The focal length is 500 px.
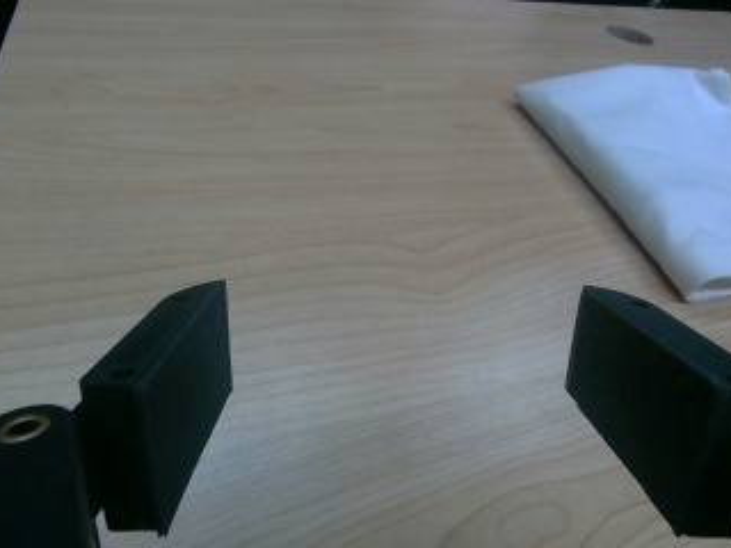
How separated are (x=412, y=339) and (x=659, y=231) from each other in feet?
0.464

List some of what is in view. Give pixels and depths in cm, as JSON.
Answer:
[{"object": "cloth", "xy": [702, 172], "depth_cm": 28.5}]

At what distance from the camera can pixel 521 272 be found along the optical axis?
23.2 cm

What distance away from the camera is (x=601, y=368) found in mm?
91

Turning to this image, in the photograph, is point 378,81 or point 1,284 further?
point 378,81

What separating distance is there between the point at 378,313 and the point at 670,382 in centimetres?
13.3

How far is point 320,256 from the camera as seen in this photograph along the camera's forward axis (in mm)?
219

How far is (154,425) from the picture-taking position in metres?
0.067

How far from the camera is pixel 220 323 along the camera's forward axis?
0.093m

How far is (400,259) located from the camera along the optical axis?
0.226 metres

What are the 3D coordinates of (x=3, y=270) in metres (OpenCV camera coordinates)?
(-0.141, -0.001, 0.188)

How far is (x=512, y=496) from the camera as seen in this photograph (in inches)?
6.21

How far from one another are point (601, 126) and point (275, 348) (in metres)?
0.236

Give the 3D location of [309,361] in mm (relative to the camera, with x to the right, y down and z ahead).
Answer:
(-20, 32, 180)

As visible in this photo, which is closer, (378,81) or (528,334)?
(528,334)

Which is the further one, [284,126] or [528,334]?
[284,126]

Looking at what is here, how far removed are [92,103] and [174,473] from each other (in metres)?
0.272

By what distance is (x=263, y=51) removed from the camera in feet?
1.173
